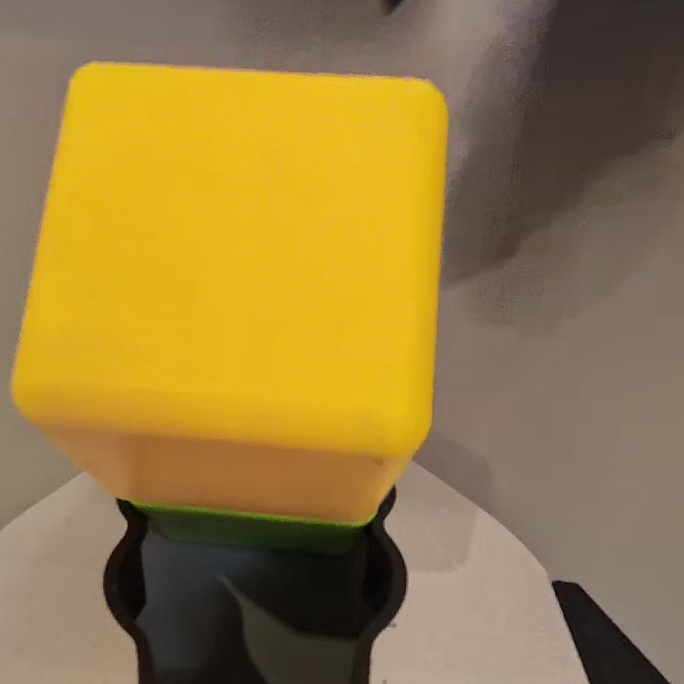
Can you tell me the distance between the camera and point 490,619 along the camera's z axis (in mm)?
82

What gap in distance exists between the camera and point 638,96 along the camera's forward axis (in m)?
0.195

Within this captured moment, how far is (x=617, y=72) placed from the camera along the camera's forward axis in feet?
0.650

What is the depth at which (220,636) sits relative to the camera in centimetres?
12.5

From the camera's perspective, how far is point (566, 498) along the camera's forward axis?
14.6cm

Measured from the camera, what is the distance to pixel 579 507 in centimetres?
14.6

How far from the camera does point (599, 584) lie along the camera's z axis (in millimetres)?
138

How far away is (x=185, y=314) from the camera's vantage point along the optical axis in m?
0.065

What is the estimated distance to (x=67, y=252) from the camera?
2.62 inches
